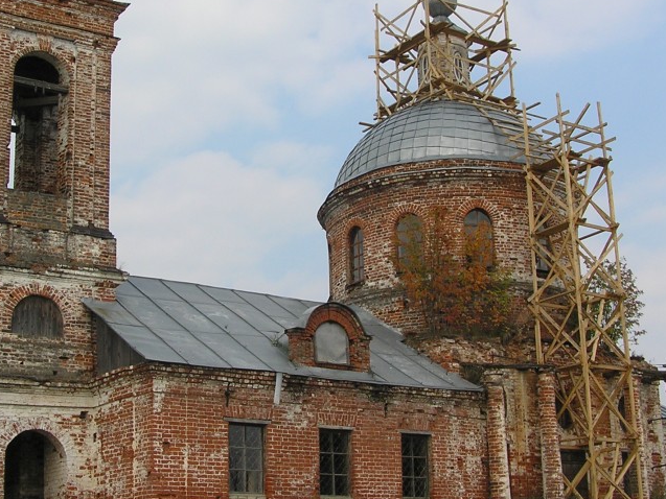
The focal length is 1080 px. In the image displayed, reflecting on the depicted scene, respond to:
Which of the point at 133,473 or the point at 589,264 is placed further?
the point at 589,264

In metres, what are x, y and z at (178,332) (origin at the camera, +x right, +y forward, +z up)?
(-2.39, 16.73, -1.29)

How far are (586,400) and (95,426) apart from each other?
8642 mm

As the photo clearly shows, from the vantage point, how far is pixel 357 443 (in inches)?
667

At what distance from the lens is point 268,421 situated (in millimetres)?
16004

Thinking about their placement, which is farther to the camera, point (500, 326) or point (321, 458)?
point (500, 326)

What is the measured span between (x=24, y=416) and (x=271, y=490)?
374 centimetres

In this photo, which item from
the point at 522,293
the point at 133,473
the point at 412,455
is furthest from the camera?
the point at 522,293

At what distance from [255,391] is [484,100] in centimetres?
1238

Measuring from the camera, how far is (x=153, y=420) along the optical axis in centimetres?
1483

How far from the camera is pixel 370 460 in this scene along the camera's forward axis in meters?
17.0

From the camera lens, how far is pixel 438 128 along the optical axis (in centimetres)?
2328

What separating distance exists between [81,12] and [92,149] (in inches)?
95.2

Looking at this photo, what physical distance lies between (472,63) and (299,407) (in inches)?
541

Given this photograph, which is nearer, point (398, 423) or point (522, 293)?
point (398, 423)

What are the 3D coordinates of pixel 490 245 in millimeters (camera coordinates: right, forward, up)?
(3162, 21882, 77)

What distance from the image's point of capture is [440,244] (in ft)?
70.9

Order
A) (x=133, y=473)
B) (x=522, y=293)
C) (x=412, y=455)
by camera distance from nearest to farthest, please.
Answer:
1. (x=133, y=473)
2. (x=412, y=455)
3. (x=522, y=293)

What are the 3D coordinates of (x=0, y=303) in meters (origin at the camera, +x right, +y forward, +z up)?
(-4.95, 16.00, -0.80)

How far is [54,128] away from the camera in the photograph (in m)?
18.4

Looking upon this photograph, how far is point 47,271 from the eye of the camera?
16.5m

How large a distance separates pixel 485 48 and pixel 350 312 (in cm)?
1196

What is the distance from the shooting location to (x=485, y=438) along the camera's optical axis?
1874 cm
